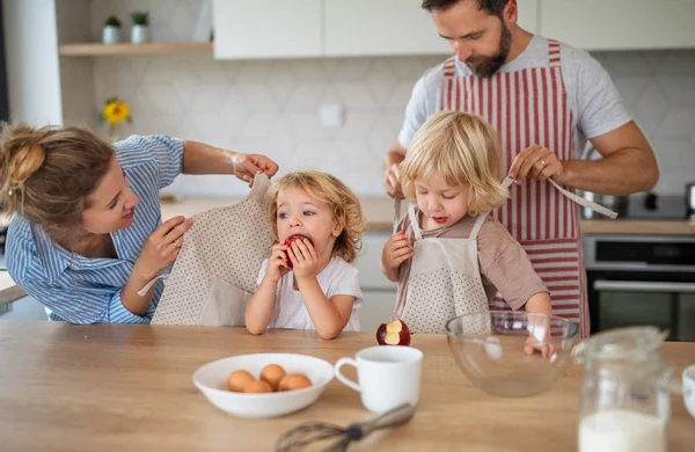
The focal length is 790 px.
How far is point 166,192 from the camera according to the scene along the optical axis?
361cm

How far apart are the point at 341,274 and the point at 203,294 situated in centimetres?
29

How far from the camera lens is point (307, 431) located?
1.00 m

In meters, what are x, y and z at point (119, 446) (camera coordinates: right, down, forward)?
(-0.29, 0.29, 1.03)

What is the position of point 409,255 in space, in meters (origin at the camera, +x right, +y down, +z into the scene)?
(0.13, 0.06, 1.72)

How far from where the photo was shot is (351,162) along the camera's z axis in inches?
136

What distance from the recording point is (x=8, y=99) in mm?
3285

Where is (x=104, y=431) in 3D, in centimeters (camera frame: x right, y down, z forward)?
(-33, 28, 108)

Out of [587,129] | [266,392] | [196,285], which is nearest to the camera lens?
[266,392]

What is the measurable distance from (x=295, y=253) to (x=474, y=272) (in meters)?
0.41

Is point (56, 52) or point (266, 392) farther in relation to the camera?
point (56, 52)

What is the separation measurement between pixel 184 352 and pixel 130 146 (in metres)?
0.65

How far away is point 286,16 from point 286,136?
62cm

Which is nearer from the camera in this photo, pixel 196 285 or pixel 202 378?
pixel 202 378

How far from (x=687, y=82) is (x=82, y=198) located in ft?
8.30

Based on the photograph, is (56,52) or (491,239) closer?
(491,239)

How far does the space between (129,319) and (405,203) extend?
1.55 metres

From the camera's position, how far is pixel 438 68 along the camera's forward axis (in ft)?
6.89

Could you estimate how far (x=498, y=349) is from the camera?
3.57 ft

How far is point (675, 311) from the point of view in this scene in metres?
2.75

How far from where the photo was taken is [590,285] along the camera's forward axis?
278 centimetres

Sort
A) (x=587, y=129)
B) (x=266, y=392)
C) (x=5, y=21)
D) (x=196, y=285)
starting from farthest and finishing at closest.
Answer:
(x=5, y=21) > (x=587, y=129) > (x=196, y=285) > (x=266, y=392)

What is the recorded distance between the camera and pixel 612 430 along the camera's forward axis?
877 millimetres
